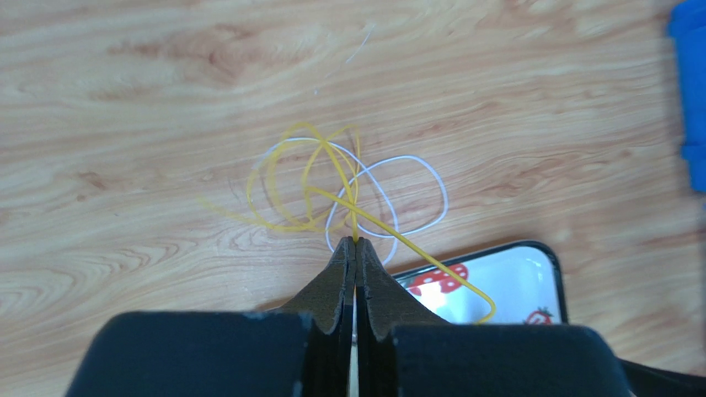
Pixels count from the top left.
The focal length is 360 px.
[request] How far into the scene is pixel <515, 302>, counting from the camera (mm)?
[reply] 401
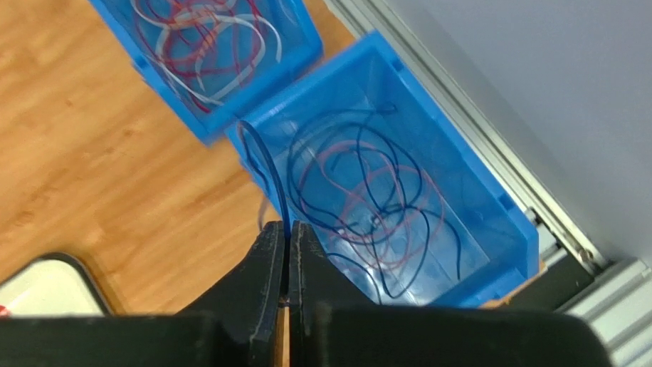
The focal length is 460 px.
[request] How far into the scene is pixel <171, 189>, counting from the camera (mm)?
[reply] 480
